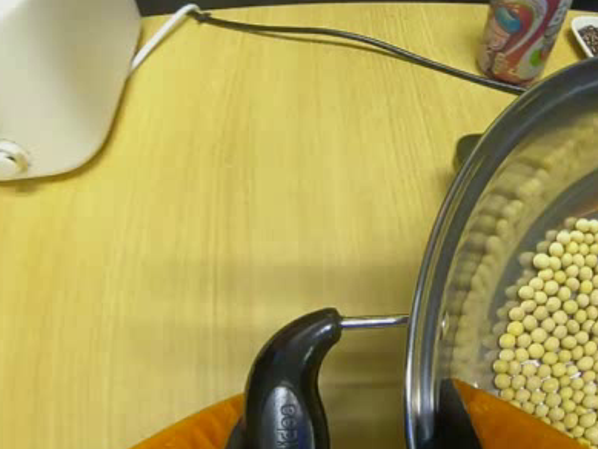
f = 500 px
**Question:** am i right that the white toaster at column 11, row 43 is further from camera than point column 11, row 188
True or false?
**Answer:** False

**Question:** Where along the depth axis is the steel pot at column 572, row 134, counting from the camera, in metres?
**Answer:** 0.158 metres

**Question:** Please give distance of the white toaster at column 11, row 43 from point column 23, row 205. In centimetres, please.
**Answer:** 14.2 centimetres

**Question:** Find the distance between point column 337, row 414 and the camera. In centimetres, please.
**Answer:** 23.7 centimetres

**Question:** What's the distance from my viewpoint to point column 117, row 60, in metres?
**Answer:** 0.366 metres

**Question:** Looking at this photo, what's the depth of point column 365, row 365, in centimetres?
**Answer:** 25.2 centimetres

